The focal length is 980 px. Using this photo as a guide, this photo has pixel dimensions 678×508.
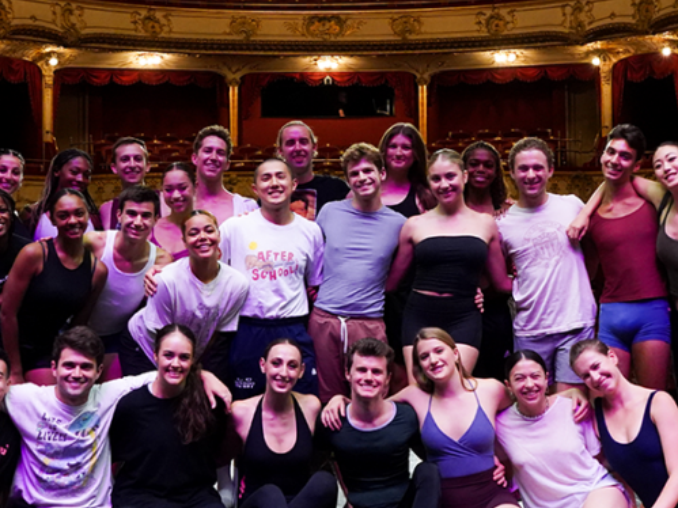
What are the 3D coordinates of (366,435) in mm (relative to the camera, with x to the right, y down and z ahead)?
(99, 665, 3596)

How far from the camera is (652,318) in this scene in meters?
3.76

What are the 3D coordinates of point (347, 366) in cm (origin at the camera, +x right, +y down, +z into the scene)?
(3, 44, 389)

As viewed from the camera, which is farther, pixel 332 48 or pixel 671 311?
pixel 332 48

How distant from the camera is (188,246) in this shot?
3770mm

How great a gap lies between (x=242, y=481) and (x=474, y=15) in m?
14.3

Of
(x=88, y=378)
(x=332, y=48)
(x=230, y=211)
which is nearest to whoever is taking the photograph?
(x=88, y=378)

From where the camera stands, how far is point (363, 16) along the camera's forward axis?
1708cm

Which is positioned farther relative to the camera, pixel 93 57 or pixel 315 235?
pixel 93 57

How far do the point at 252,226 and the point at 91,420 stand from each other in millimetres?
1010

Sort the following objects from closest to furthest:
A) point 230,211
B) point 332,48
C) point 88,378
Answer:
1. point 88,378
2. point 230,211
3. point 332,48

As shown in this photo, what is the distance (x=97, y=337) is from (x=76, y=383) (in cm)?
19

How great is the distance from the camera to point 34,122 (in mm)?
18049

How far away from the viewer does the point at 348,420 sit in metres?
3.63

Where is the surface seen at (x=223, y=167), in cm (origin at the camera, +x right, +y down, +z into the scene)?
(-54, -40, 455)

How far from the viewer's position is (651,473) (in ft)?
11.3

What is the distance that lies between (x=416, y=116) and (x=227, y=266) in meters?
15.1

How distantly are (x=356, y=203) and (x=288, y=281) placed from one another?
17.6 inches

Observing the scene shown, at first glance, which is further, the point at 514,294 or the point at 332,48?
the point at 332,48

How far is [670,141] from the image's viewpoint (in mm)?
3873

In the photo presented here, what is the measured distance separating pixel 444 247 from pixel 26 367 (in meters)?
1.74

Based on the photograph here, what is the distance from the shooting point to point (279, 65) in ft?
59.5

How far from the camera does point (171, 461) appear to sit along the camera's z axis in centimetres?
365
